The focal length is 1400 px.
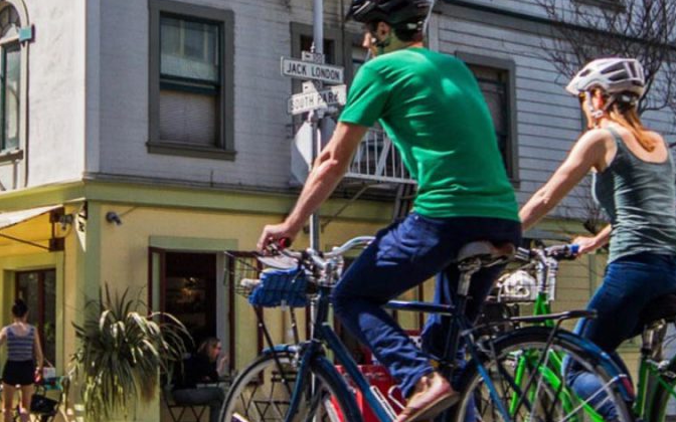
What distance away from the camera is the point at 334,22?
21818 millimetres

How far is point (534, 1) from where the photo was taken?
24615 millimetres

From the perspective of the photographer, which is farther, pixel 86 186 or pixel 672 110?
pixel 672 110

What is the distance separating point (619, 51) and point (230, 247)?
6.96 metres

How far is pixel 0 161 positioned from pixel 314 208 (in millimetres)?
15859

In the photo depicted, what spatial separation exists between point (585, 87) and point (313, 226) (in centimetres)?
971

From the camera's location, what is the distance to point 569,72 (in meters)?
23.5

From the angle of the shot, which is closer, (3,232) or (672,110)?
(3,232)

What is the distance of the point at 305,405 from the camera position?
5.60 meters

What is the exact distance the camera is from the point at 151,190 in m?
19.4

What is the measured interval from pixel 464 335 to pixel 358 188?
16.4m

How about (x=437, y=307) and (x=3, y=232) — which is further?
(x=3, y=232)

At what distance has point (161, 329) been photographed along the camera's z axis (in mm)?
18782

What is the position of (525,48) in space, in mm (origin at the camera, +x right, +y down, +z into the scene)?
(3267, -2828, 24560)

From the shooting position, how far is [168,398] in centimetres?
1913

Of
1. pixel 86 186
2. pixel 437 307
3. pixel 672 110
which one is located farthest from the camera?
pixel 672 110

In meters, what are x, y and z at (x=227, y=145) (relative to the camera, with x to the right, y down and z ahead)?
(-1.60, -0.95, 20.33)

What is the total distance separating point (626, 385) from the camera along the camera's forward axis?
190 inches

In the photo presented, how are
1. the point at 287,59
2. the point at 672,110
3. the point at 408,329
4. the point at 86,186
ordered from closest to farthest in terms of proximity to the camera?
the point at 408,329 < the point at 287,59 < the point at 86,186 < the point at 672,110

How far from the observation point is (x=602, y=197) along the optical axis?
599cm

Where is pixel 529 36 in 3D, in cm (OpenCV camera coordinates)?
(335, -305, 2466)

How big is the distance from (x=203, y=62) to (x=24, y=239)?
3614mm

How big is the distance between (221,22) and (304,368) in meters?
15.3
